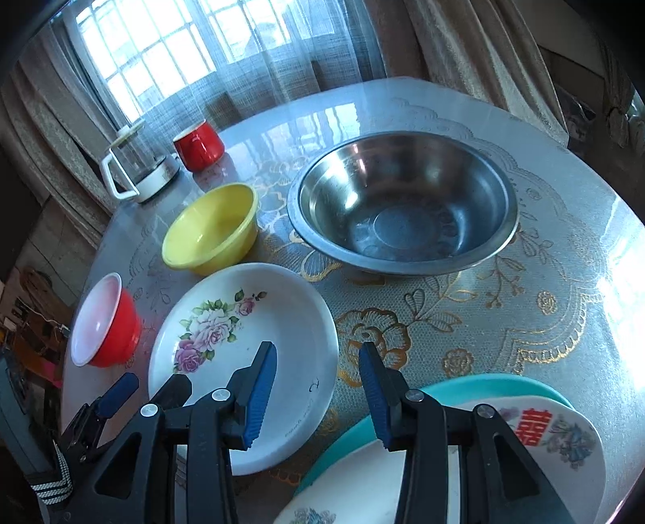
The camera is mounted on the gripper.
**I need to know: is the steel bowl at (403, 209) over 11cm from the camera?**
yep

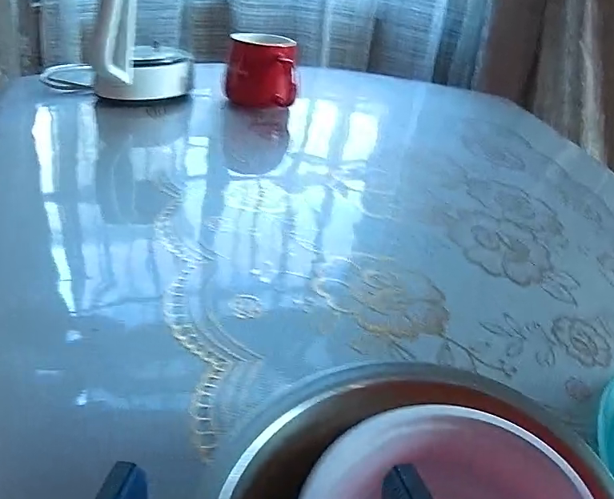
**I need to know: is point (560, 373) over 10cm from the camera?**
yep

